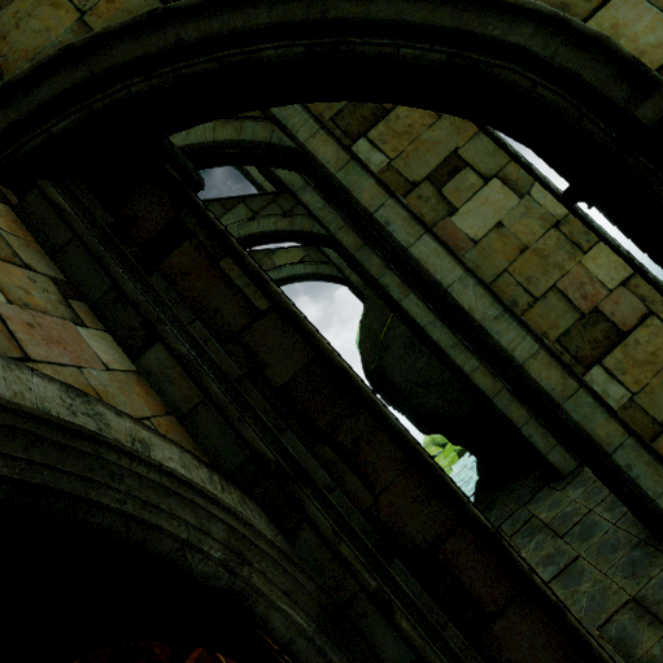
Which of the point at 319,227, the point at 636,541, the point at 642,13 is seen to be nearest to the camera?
the point at 642,13

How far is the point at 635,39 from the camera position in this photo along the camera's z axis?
2595 mm

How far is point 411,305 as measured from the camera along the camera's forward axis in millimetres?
10937

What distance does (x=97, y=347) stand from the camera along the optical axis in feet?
8.41

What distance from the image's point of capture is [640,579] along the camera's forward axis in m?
5.80

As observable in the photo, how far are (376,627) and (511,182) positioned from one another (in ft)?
22.1

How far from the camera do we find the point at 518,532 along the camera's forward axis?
31.1ft

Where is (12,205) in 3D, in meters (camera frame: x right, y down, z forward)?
(-2.31, -0.92, 3.13)

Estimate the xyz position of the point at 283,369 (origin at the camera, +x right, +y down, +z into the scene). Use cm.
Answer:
(-32, 25, 284)

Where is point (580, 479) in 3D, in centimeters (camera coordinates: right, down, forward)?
(575, 340, 930)

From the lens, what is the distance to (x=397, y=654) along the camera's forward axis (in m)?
2.32

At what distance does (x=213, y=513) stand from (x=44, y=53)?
11.4 feet

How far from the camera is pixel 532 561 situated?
8.10m

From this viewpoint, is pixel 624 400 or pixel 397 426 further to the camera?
pixel 624 400

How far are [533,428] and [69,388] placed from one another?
34.5 feet

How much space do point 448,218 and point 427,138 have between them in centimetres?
150

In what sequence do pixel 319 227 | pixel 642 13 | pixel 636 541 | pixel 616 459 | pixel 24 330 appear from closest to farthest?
pixel 24 330, pixel 642 13, pixel 616 459, pixel 636 541, pixel 319 227

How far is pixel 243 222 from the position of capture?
12005mm

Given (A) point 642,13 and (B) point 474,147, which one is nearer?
(A) point 642,13

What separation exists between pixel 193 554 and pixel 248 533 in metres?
0.30

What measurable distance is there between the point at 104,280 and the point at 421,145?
5.98m

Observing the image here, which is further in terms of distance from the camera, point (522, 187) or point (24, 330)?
point (522, 187)

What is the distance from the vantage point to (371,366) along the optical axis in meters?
14.1
